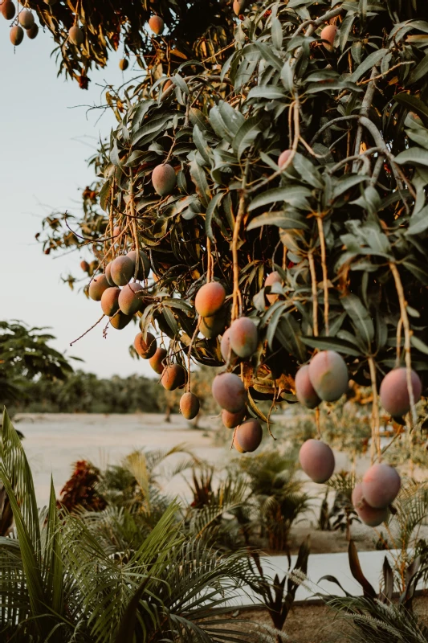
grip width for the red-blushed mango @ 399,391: 8 cm
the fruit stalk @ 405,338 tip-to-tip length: 34 cm
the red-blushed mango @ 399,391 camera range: 166 cm
